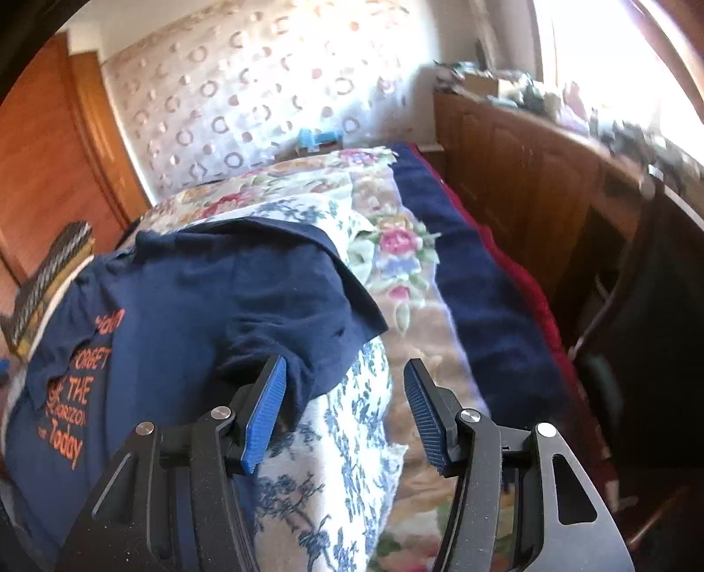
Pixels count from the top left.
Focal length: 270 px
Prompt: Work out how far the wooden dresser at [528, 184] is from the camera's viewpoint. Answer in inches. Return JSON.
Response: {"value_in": 36.9}

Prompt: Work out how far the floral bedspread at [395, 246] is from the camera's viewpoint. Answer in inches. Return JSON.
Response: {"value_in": 26.0}

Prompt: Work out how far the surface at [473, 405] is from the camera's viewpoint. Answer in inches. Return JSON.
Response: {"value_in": 14.0}

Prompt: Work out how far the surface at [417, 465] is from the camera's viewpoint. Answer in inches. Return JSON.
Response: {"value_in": 12.2}

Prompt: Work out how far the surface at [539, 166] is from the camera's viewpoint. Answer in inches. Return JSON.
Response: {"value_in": 32.3}

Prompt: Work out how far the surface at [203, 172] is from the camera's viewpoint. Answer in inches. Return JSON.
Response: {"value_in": 72.3}

